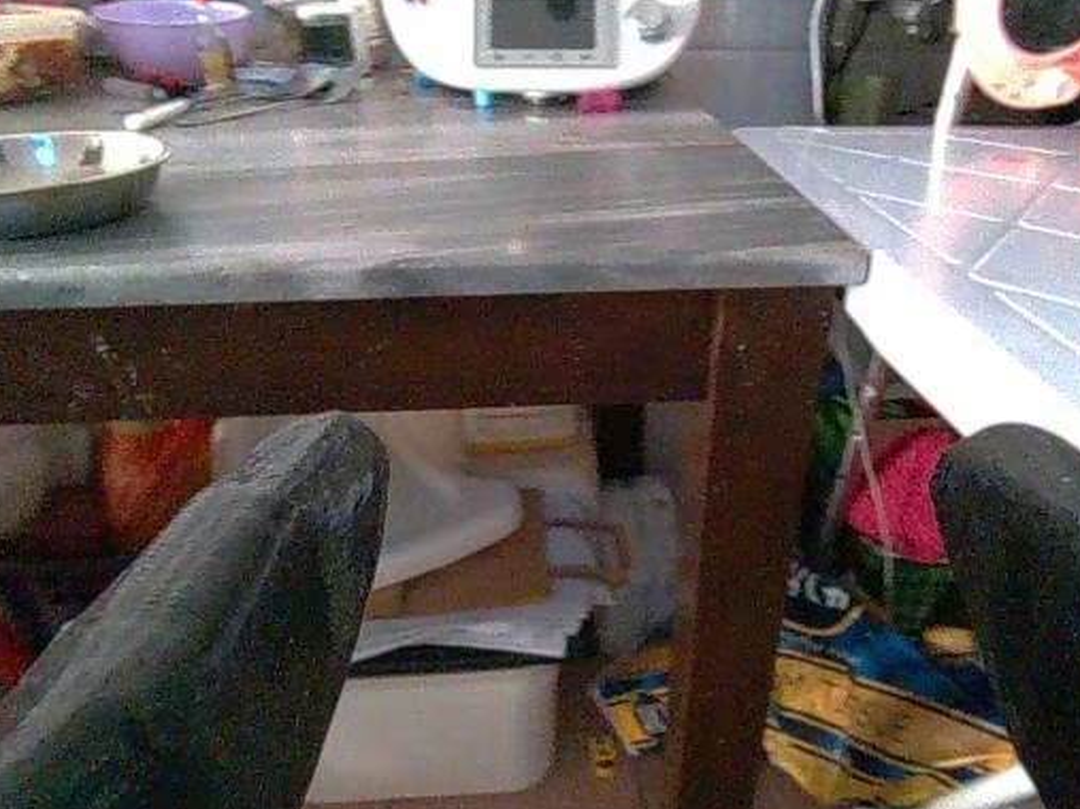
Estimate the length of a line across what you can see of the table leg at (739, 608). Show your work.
Actual span ≈ 6.4 cm
Endpoints: (684, 600), (781, 615)
Apparent span = sqrt((781 - 684)^2 + (615 - 600)^2) = 98 px
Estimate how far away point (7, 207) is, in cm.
40.5
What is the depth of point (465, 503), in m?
0.920
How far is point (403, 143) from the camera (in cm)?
61.9
